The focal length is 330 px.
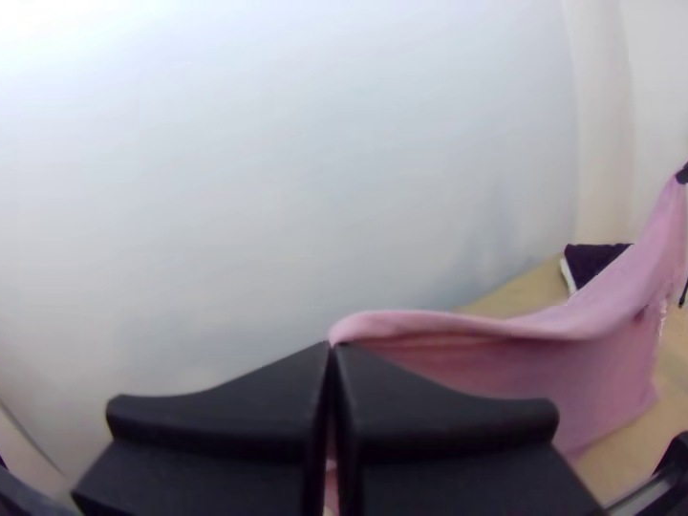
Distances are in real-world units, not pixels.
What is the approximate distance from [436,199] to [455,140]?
5.54 inches

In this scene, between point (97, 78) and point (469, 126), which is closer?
point (97, 78)

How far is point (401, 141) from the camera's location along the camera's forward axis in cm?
61.6

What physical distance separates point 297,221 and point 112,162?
33.7 cm

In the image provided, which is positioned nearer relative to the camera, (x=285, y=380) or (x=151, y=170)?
(x=285, y=380)

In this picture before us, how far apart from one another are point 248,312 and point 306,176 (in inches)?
10.62

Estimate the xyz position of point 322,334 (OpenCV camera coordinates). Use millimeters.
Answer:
(-44, 161, 676)

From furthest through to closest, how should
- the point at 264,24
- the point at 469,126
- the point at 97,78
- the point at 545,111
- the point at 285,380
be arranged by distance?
the point at 545,111
the point at 469,126
the point at 264,24
the point at 97,78
the point at 285,380

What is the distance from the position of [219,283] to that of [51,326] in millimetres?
353

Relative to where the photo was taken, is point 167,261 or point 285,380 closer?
point 285,380

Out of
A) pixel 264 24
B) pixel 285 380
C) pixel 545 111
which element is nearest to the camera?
pixel 285 380

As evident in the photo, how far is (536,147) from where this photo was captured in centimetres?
80.8

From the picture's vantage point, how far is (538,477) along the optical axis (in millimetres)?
34

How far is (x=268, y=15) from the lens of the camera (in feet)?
1.425

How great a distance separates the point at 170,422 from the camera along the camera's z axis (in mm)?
37

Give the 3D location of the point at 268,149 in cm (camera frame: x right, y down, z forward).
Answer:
(-12.3, -18.0, 51.5)

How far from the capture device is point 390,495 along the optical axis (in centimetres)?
3.5

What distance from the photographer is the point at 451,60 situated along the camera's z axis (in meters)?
0.604

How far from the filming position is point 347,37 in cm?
50.3

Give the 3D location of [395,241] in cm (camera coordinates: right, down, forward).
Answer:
(10.7, -3.5, 68.2)

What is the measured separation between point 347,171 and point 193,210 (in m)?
0.279

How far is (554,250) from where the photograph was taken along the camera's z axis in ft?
3.308

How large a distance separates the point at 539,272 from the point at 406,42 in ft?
2.304
